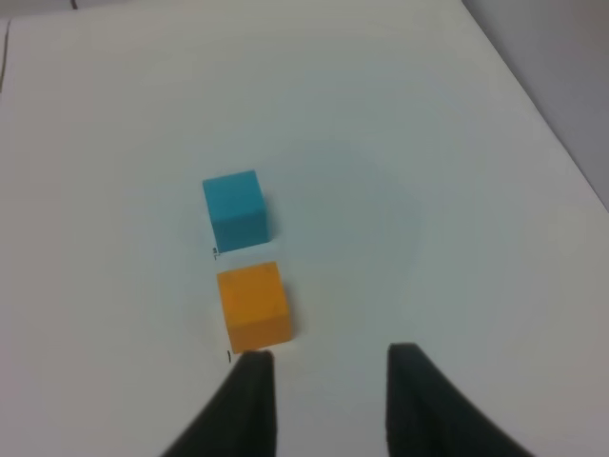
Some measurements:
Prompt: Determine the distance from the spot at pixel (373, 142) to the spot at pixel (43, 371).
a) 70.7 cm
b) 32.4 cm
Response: b

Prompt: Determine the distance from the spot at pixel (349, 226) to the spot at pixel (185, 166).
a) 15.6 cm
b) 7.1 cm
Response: a

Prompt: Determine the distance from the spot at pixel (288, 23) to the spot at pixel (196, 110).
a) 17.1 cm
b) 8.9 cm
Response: a

